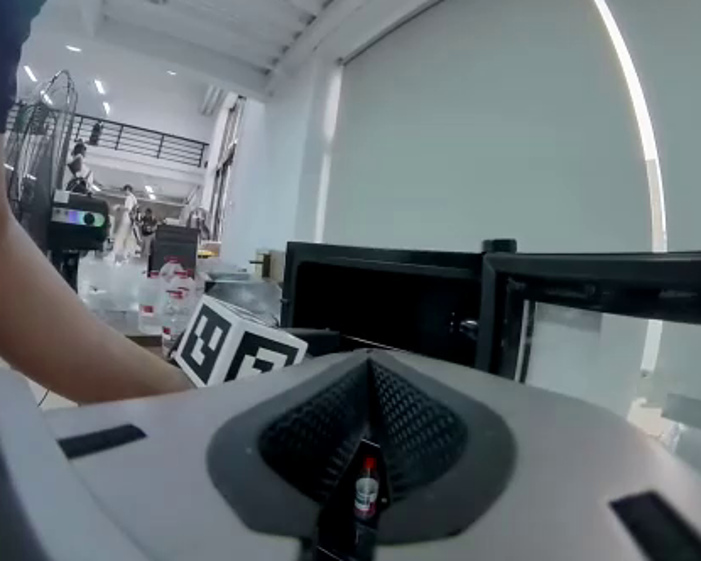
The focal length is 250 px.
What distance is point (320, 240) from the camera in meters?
1.910

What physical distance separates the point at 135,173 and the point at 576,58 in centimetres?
922.6

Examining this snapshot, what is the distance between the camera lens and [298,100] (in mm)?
1885

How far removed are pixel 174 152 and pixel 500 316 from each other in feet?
29.801

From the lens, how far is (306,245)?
470 millimetres

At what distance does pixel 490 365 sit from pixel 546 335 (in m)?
0.066

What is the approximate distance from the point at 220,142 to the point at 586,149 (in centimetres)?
798.0

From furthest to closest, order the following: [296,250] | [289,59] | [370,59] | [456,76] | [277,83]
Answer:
1. [277,83]
2. [289,59]
3. [370,59]
4. [456,76]
5. [296,250]

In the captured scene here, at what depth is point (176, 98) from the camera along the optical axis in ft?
18.190

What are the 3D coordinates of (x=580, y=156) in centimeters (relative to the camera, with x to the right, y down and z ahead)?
(81.0, -40.1, 61.6)

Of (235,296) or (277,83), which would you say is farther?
(277,83)

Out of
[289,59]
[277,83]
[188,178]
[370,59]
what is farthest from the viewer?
[188,178]

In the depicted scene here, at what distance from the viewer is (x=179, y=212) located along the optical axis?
6799 millimetres

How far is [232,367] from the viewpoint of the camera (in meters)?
0.163

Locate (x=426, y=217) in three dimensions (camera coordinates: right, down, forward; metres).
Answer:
(0.372, -0.303, 1.173)

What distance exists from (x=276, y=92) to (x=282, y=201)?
1563 millimetres

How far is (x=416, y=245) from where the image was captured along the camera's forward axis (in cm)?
123.2

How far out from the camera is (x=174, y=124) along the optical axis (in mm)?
5817

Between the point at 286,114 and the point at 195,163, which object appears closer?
the point at 286,114

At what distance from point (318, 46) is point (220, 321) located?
2588mm

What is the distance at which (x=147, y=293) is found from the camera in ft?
6.441

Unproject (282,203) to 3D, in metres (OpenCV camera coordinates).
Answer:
(-0.564, -0.617, 1.990)
